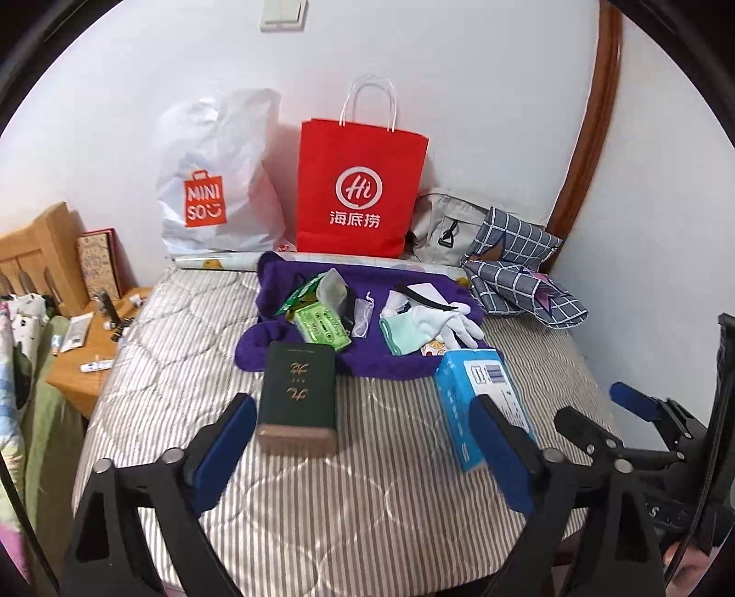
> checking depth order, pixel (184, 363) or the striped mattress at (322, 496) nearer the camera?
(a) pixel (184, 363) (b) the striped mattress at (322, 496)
b
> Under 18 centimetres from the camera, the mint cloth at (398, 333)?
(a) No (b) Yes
a
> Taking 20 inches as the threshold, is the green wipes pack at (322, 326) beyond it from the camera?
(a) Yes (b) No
b
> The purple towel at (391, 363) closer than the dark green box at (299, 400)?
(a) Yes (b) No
b
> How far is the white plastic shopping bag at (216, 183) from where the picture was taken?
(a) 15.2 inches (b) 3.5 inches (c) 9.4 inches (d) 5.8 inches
a
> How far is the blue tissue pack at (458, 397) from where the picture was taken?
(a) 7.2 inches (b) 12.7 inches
b
